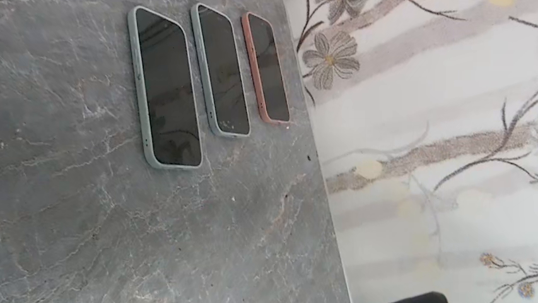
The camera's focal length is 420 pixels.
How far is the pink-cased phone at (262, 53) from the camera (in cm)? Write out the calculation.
Physical size ≈ 15.4 cm
Edge pixels: (255, 14), (277, 123)
Size in pixels = √((277 − 255)² + (123 − 14)²) = 111 px
Distance from the camera = focal length × physical size / size in pixels = 420 × 15.4 / 111 = 58.3 cm
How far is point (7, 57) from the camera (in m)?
0.301
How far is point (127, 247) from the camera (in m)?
0.352
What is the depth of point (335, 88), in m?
0.794
